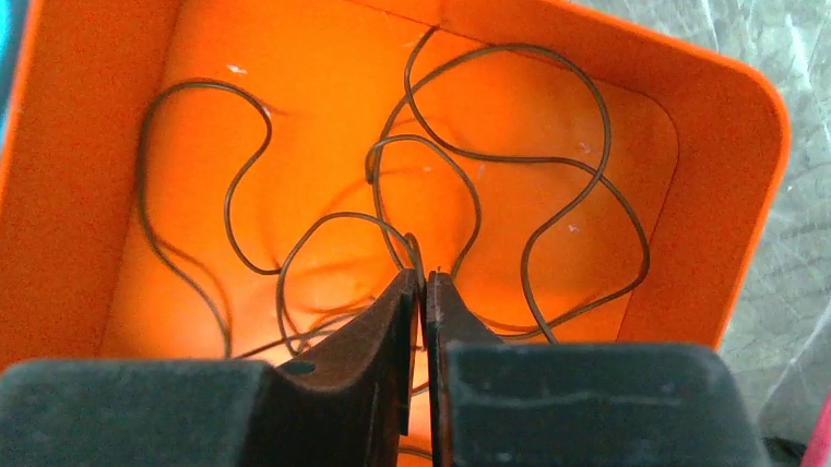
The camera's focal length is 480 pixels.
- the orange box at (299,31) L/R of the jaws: left
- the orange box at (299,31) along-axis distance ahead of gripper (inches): 3
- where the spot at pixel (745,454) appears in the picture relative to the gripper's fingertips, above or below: below
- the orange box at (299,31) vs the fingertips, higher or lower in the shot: higher
